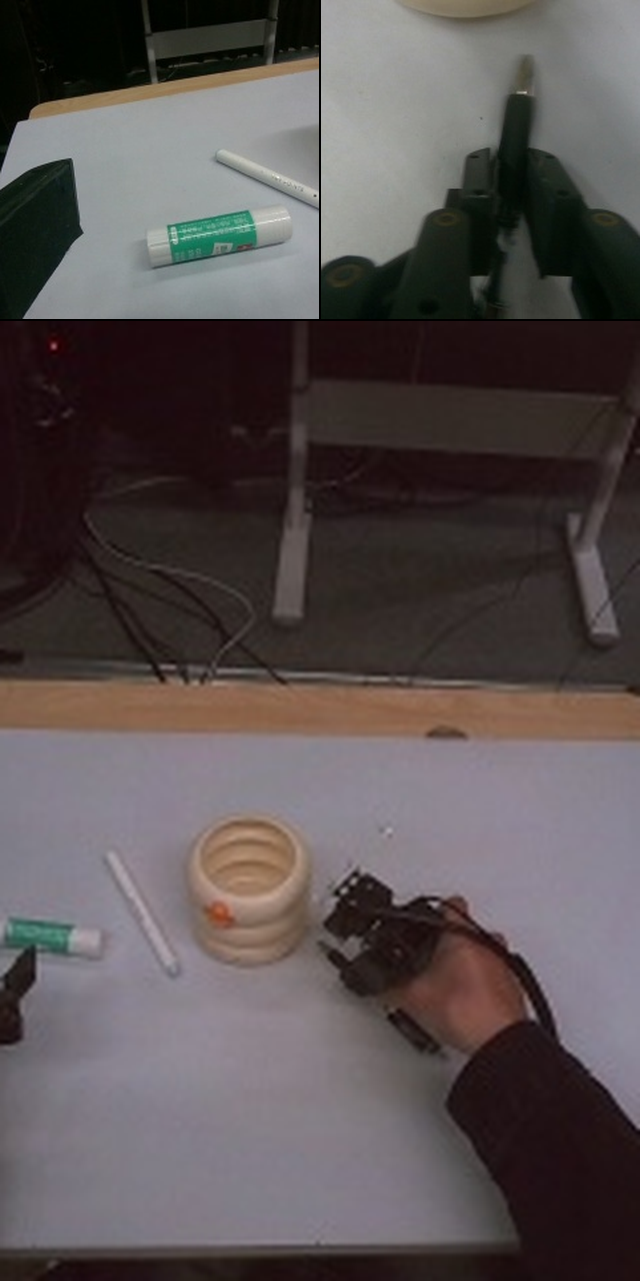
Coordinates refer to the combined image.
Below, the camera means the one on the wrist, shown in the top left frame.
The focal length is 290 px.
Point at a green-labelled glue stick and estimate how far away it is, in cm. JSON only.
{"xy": [218, 236], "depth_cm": 18.7}
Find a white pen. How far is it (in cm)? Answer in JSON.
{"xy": [285, 186], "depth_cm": 23.9}
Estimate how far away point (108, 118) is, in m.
0.363
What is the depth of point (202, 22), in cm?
184.9
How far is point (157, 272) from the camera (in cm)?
19.2
